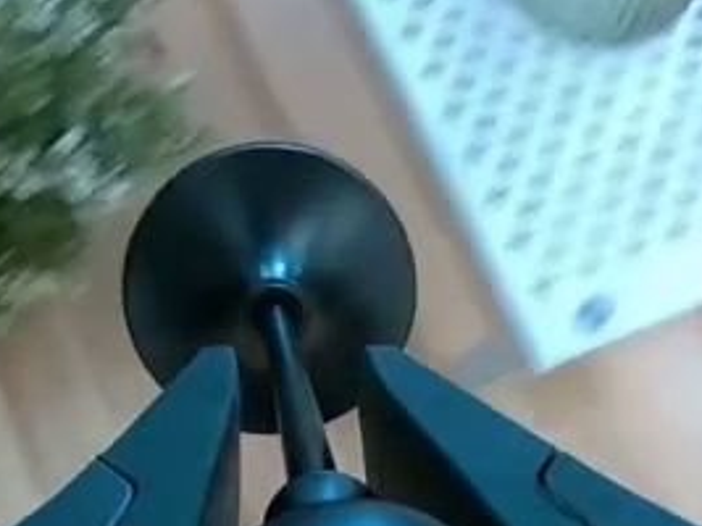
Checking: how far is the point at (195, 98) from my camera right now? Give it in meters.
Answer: About 0.428 meters.
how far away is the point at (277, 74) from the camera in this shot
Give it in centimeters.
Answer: About 43.6 centimeters.
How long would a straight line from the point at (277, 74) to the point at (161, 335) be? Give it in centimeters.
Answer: About 30.0 centimeters.
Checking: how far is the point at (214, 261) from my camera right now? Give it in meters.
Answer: About 0.153 meters.
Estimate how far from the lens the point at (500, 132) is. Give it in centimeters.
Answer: About 28.9 centimeters.
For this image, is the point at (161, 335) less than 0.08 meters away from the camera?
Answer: No.
